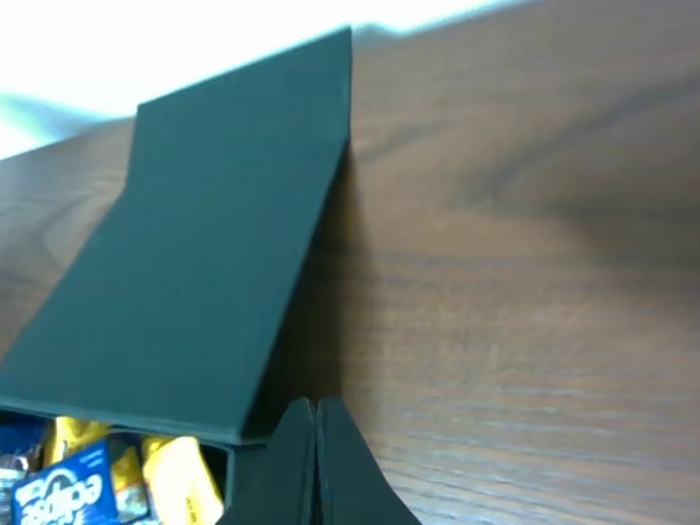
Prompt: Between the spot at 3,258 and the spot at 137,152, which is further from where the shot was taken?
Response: spot at 3,258

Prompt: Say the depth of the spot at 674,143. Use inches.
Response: 8.1

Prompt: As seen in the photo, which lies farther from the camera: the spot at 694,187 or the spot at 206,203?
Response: spot at 206,203

